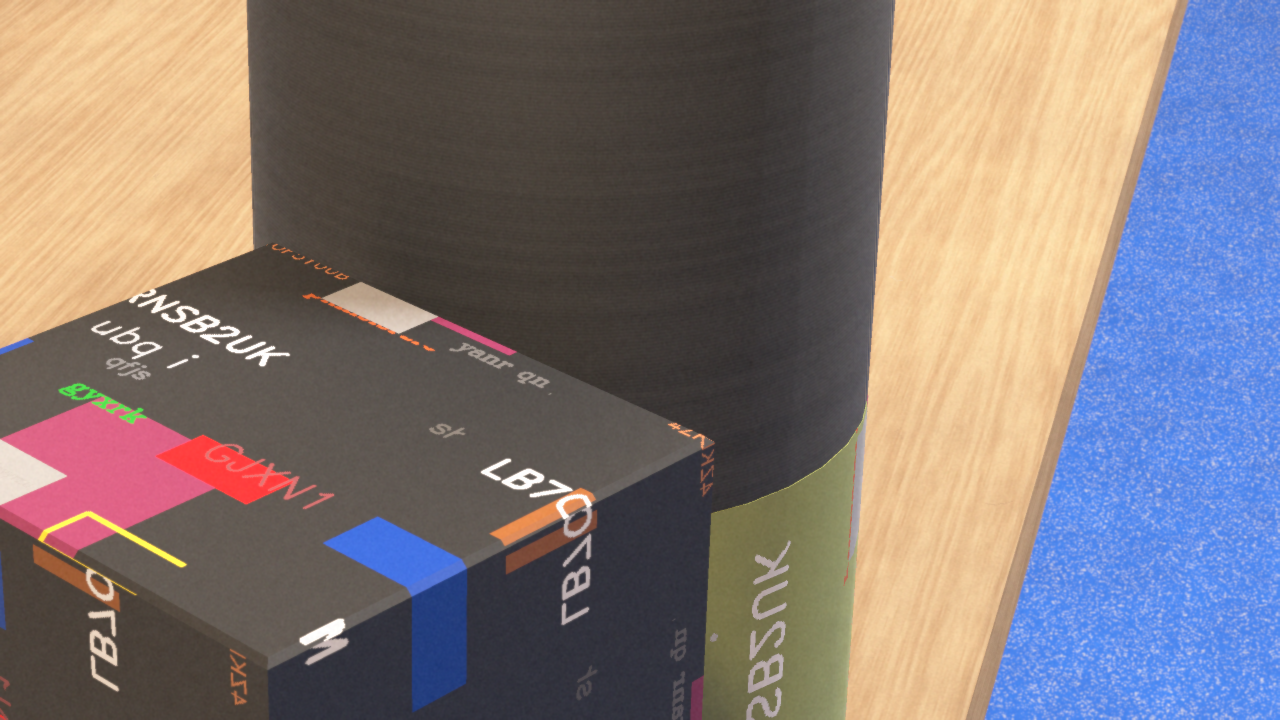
**Question:** Next: pixel x=70, y=30 or pixel x=611, y=650, which is closer to the camera?
[1] pixel x=70, y=30 [2] pixel x=611, y=650
**Answer:** 2

**Question:** How much further away from here is pixel x=239, y=146 than pixel x=823, y=697?
[1] 0.46 m [2] 0.28 m
**Answer:** 1

**Question:** closer one? pixel x=756, y=614 / pixel x=43, y=517
[1] pixel x=756, y=614 [2] pixel x=43, y=517
**Answer:** 2

**Question:** depth of pixel x=761, y=555
[1] 0.29 m [2] 0.20 m [3] 0.43 m
**Answer:** 3

**Question:** Please give distance of pixel x=756, y=614 from pixel x=611, y=650.
[1] 0.08 m [2] 0.02 m [3] 0.01 m [4] 0.04 m
**Answer:** 1

**Question:** Tell me the distance between pixel x=823, y=697 and pixel x=43, y=517.
[1] 0.15 m [2] 0.31 m [3] 0.64 m [4] 0.08 m
**Answer:** 1

